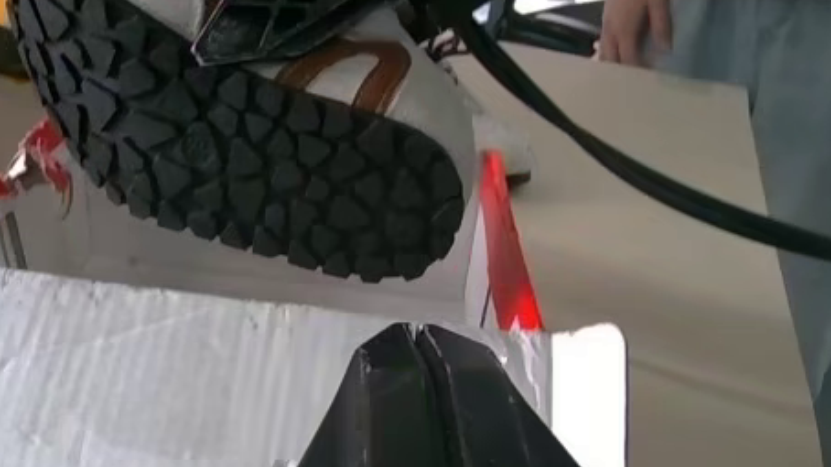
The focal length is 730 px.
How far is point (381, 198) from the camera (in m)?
0.180
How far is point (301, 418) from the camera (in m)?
0.130
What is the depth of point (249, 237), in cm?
19.2
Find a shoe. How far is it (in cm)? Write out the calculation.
Position in the image: (328, 162)
Endpoints: (14, 32), (474, 180)
Size in the image = √((474 − 14)² + (180 − 32)²) = 483 px
True size ≈ 12.7 cm
Depth = focal length × true size ÷ size in the image = 730 × 12.7 ÷ 483 = 19.2 cm
